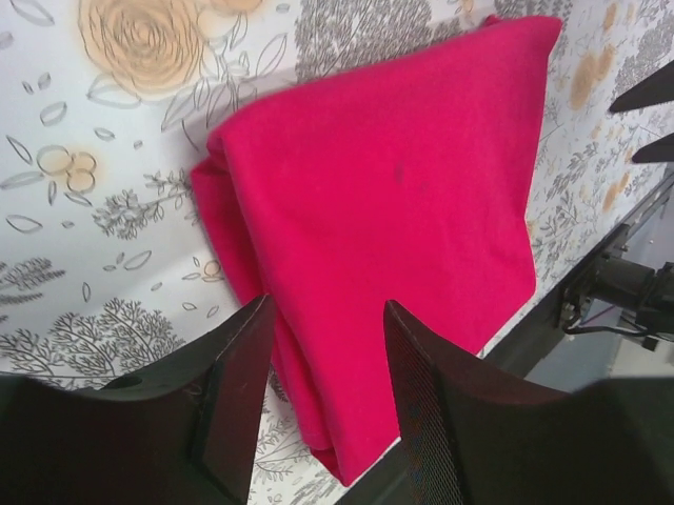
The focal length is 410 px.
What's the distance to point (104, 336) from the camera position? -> Approx. 16.1 cm
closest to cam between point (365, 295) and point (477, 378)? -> Point (477, 378)
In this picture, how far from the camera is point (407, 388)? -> Approx. 9.7 cm
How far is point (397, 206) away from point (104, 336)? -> Approx. 14.4 cm
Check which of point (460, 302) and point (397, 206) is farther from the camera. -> Point (460, 302)
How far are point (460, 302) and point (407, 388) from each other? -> Approx. 19.1 cm
